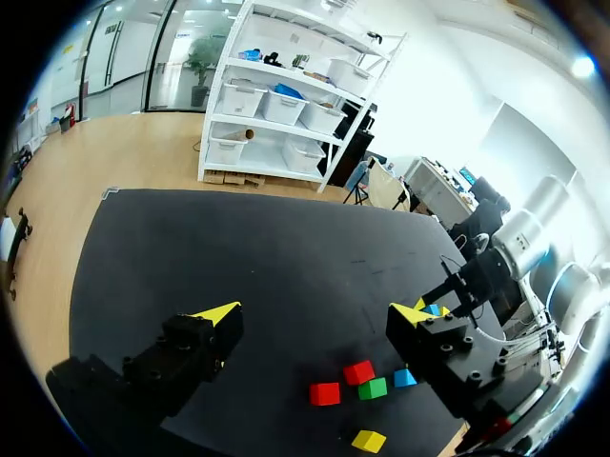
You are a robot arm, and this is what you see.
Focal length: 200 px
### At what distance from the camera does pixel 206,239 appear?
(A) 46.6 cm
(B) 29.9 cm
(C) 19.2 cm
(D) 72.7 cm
B

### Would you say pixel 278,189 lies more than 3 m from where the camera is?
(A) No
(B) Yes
A

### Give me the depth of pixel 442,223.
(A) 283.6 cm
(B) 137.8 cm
A

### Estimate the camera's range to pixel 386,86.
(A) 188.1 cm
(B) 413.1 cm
A

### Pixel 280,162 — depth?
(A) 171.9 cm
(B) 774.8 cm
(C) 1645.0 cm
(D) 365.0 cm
A

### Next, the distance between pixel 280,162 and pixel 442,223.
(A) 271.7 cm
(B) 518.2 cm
A

